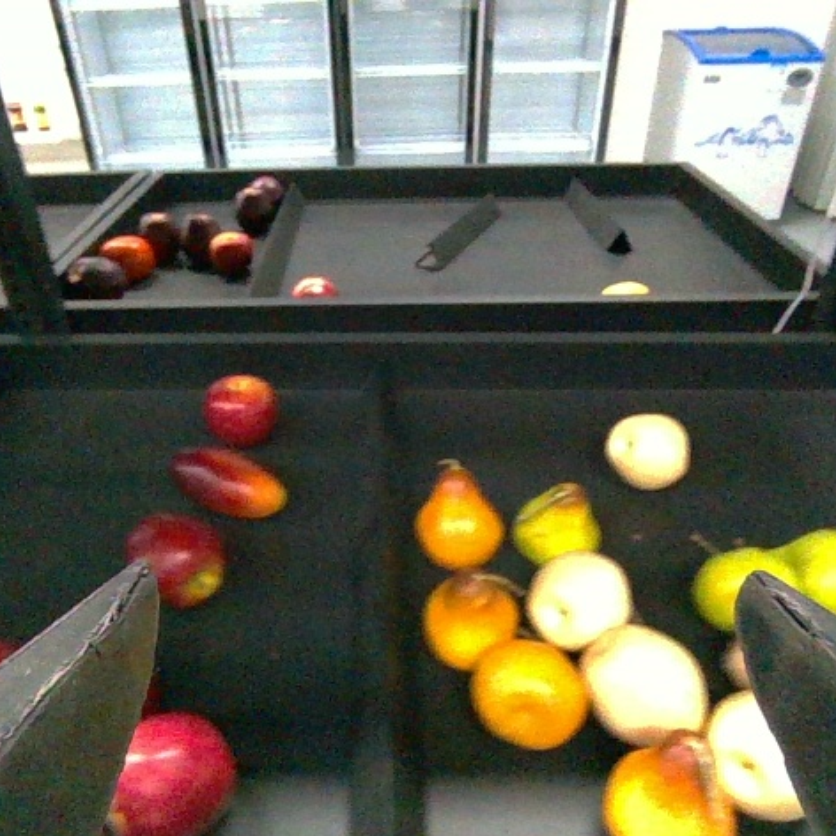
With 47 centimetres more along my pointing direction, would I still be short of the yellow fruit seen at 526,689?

nope

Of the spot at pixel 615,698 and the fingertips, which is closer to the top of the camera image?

the fingertips

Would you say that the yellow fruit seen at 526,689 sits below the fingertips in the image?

yep

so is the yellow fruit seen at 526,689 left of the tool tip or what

nope

